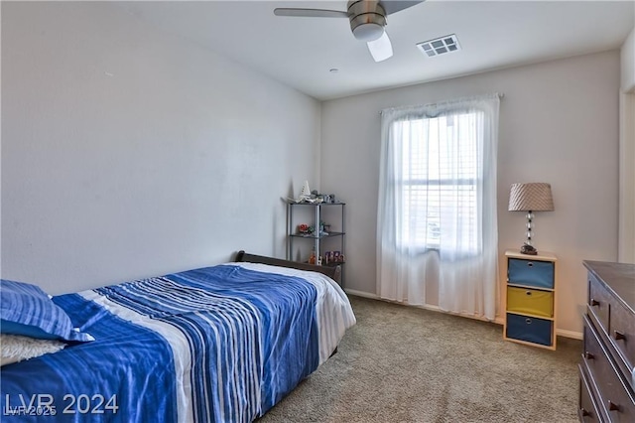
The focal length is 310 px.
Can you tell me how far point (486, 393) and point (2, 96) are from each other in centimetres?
336

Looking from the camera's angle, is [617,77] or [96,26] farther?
[617,77]

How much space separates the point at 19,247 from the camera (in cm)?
176

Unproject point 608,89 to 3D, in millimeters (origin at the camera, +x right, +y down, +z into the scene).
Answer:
(2507, -1046, 2682)

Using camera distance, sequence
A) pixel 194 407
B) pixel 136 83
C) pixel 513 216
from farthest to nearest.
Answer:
pixel 513 216 > pixel 136 83 > pixel 194 407

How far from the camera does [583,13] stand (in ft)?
7.09

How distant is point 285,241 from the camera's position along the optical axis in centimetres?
375

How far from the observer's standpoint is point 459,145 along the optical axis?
129 inches

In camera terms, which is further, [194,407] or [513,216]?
[513,216]

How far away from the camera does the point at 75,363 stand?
1134mm

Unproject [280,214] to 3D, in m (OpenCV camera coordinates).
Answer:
(-0.44, 0.04, 3.65)

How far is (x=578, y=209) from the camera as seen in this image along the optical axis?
2793 mm

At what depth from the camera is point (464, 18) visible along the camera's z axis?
2242mm

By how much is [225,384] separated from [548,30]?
3.26 m

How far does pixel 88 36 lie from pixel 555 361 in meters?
4.08

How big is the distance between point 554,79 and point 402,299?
2.66 meters

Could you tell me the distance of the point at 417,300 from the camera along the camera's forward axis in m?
3.53

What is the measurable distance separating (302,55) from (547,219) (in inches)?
108

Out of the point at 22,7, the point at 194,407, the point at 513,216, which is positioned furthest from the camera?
the point at 513,216

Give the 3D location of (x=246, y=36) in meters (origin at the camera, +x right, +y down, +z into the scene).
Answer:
(-0.58, -1.42, 2.53)

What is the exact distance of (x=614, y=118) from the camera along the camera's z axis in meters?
2.66

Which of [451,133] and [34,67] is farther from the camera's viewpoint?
[451,133]

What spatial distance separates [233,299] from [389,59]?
2510mm
